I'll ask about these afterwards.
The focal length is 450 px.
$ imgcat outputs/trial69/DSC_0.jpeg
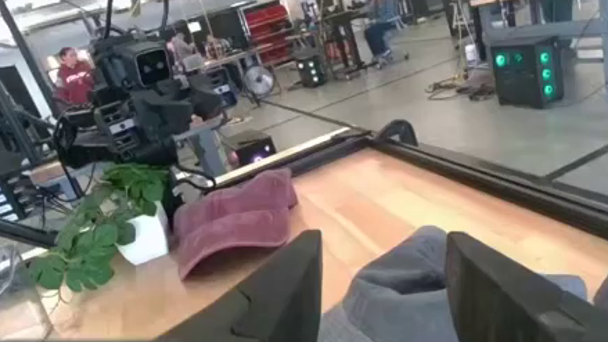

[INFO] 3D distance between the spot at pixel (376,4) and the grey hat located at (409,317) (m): 5.305
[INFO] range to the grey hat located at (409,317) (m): 0.289
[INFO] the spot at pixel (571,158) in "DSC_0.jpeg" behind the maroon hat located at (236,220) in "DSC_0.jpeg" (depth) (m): 2.142
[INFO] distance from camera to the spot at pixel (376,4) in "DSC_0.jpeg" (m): 5.149
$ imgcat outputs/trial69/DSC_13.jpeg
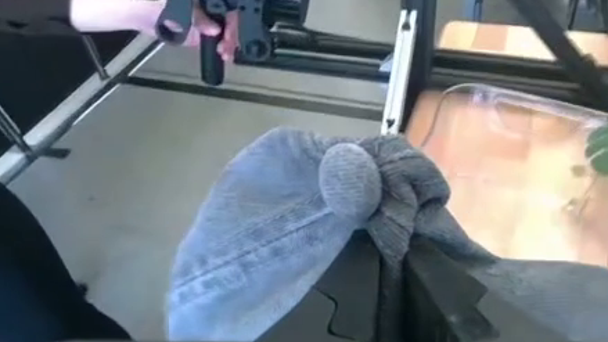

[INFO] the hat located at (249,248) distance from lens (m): 0.115
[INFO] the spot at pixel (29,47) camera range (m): 2.108
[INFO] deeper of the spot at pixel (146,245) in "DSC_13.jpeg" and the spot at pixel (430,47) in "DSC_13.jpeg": spot at pixel (146,245) in "DSC_13.jpeg"
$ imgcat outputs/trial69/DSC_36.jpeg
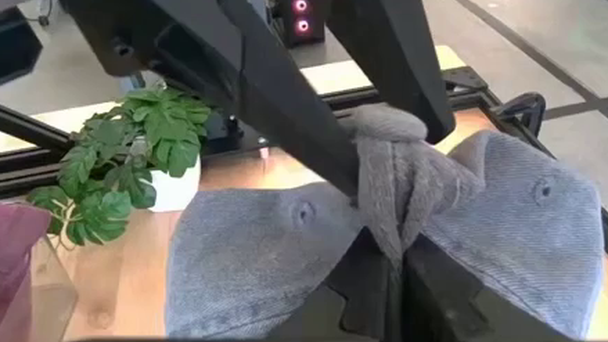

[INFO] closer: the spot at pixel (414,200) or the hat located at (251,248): spot at pixel (414,200)
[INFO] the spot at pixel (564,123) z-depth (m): 2.203
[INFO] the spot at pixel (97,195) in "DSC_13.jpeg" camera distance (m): 1.881
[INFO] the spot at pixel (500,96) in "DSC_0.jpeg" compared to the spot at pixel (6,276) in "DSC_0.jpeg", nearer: spot at pixel (6,276) in "DSC_0.jpeg"
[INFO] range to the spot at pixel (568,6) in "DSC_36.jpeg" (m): 3.302
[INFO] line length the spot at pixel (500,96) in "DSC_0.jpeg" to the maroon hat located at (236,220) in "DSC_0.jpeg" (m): 4.265
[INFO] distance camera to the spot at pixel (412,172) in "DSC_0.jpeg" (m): 0.661
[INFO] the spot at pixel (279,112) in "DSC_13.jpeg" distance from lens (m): 2.096
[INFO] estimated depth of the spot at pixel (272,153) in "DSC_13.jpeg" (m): 0.121
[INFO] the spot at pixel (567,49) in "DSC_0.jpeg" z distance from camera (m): 3.963
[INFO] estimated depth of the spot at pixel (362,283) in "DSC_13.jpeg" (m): 0.076
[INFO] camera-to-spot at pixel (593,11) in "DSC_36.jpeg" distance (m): 3.206
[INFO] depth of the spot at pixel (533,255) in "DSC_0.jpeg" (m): 0.389
